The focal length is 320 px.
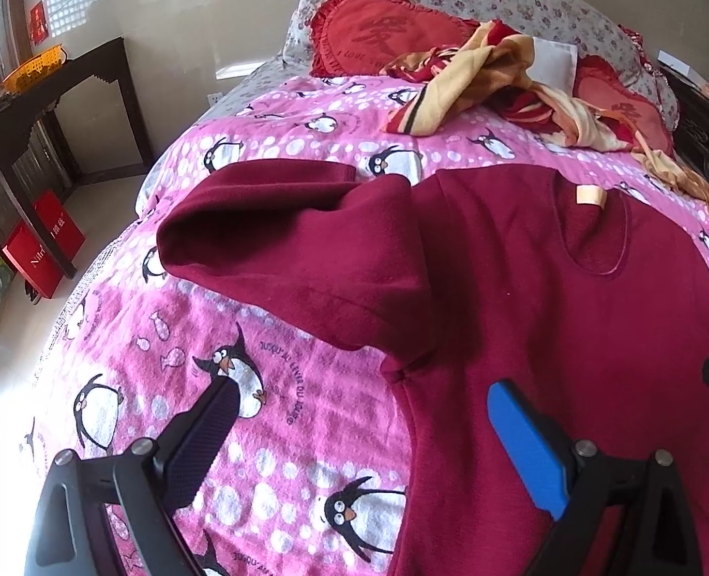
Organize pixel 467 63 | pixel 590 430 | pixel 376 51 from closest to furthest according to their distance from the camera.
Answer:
pixel 590 430, pixel 467 63, pixel 376 51

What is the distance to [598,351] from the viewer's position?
0.609 feet

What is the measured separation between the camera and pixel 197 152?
313 millimetres

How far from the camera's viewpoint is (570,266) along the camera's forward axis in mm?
225

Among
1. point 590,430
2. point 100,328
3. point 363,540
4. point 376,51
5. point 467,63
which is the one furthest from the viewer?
point 376,51

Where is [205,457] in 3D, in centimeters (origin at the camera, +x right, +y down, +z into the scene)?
(-4.6, 5.2, 7.9)

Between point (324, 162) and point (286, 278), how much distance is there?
0.157 metres

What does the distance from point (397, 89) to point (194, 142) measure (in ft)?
0.855

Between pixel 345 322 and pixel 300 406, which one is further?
pixel 300 406

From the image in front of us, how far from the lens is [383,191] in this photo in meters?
0.198

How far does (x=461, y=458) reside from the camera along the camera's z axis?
15.3cm

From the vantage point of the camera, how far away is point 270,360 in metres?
0.196

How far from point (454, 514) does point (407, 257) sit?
147 millimetres

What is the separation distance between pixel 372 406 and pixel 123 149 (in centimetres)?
197.0

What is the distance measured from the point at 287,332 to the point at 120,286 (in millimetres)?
167

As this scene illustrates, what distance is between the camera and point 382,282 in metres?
0.163

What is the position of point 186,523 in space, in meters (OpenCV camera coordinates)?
(-0.101, 0.139, 0.129)

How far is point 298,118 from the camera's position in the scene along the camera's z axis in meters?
0.333

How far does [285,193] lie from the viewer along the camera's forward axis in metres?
0.211

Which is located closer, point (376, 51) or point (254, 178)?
point (254, 178)

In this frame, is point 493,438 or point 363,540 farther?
point 493,438

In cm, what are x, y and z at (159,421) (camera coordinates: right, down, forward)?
(-12.3, 8.3, 15.9)

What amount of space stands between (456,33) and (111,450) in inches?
34.27
